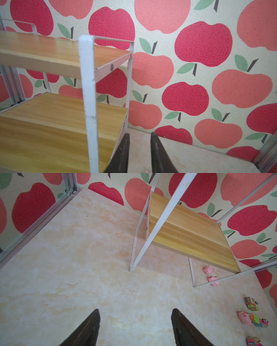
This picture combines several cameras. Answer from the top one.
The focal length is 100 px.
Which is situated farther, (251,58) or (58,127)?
(251,58)

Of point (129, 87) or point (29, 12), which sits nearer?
point (129, 87)

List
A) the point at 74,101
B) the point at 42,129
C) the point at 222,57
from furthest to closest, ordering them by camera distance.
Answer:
the point at 222,57 → the point at 74,101 → the point at 42,129

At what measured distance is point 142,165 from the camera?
0.329 metres

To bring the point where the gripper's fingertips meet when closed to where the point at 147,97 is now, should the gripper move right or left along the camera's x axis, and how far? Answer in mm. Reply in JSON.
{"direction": "right", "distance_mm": 34}

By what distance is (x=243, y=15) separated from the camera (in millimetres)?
299

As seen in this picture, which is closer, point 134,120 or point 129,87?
point 129,87

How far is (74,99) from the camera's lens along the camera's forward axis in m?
0.323

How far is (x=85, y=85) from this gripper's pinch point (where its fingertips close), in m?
0.067

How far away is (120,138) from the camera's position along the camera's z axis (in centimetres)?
35.0

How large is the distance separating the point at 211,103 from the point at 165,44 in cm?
29.0

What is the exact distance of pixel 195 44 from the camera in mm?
345

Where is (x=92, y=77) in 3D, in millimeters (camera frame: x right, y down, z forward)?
(-38, -3, 78)

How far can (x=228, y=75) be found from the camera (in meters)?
0.353

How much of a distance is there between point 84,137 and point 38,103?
198 mm

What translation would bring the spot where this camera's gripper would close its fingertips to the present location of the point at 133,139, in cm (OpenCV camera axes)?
(-2.5, 17.8, 31.8)

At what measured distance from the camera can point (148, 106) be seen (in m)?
0.441

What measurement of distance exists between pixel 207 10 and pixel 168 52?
165mm

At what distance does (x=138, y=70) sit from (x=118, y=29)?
0.168m

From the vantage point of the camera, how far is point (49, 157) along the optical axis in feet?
0.553

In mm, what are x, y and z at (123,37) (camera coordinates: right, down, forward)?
(-64, -160, 375)

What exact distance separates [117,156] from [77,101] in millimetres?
316

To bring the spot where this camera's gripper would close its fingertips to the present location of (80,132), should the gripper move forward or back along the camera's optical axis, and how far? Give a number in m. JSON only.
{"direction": "forward", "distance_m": 0.124}

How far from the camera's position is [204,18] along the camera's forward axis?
0.319 m

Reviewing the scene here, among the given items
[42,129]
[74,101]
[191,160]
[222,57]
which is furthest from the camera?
[191,160]

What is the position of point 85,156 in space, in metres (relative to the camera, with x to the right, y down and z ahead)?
(-0.101, 0.129, 0.178)

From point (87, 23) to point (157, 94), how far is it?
1.264 feet
